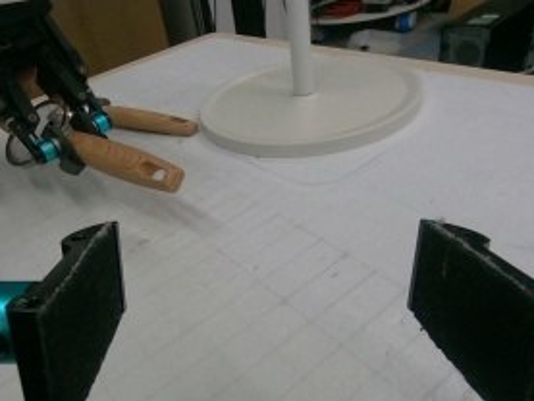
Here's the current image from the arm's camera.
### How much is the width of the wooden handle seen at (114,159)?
~21 mm

